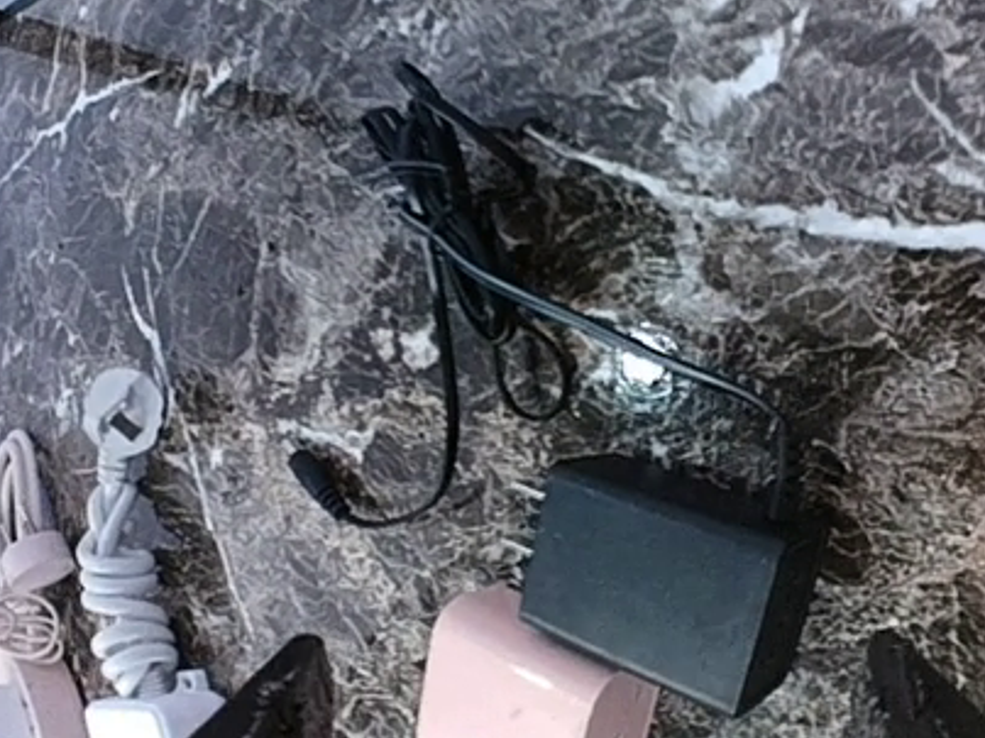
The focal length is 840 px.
wrist-cam fingertip alignment to the peach cube ... Left by 1.3 cm, down by 5.6 cm
left/right shift for the black plug adapter ... Right by 1.2 cm
